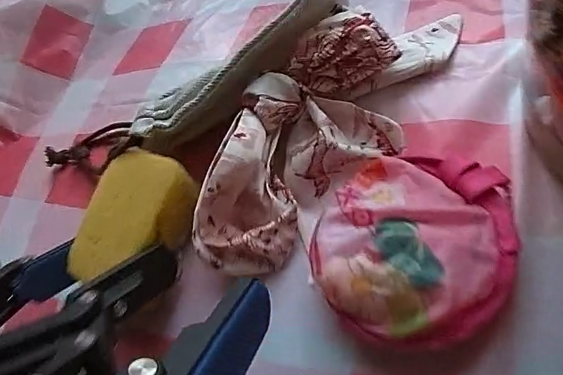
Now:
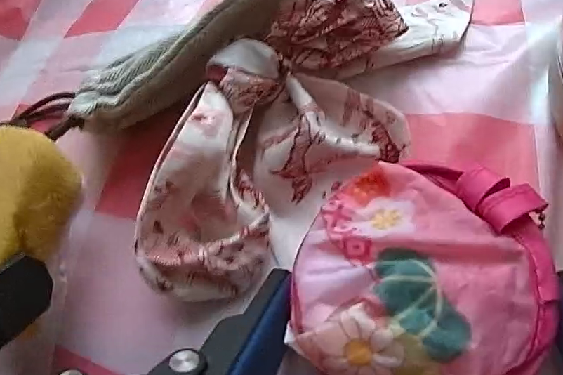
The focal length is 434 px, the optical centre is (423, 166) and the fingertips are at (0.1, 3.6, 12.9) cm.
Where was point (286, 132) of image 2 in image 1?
[307, 143]
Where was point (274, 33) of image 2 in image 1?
[293, 66]
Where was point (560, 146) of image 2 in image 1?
[531, 141]
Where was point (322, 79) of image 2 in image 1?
[335, 100]
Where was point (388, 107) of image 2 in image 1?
[387, 119]
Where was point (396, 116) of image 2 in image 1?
[394, 126]
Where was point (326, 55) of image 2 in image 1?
[337, 80]
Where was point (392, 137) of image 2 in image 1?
[391, 143]
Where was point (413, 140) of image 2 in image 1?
[407, 144]
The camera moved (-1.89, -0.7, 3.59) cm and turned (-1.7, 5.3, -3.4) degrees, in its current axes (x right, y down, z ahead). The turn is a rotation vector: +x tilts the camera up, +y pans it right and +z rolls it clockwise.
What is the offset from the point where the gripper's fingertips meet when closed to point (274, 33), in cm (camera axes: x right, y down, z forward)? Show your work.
Same point in image 1: (293, 66)
Lens distortion: too large to triangulate
Depth by eye: about 13.6 cm
Right of the camera: about -5.1 cm
Down from the camera: about -4.5 cm
Offset = (right, down, depth) - fingertips = (-5.1, -4.5, 13.6) - (0.1, 3.6, 12.9) = (-5.2, -8.1, 0.7) cm
Is that point where the fingertips would close? no
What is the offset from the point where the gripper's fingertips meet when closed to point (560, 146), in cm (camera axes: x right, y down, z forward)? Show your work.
Same point in image 1: (531, 141)
Lens distortion: small
With the camera's turn undone = (531, 141) rotated by (1.7, -5.3, 3.4) degrees = (491, 134)
Parallax in x = 491 - 560 = -69 px
Pixels from centre = 491 - 423 = 68 px
Depth = (focal length * move right - pixels from centre * move ahead) / parallax = (434 * (-1.89) - 68 * 3.59) / (-69) = (-820.26 - 244.12) / (-69) = -1064.38 / (-69) = 15.4 cm
Right of the camera = (x - centre x) * depth / focal length = (560 - 423) * 15.4 / 434 = 4.9 cm
Down from the camera = (y - centre y) * depth / focal length = (146 - 166) * 15.4 / 434 = -0.7 cm
Offset = (right, down, depth) - fingertips = (4.9, -0.7, 15.4) - (0.1, 3.6, 12.9) = (4.8, -4.3, 2.5) cm
Is that point where the fingertips would close? no
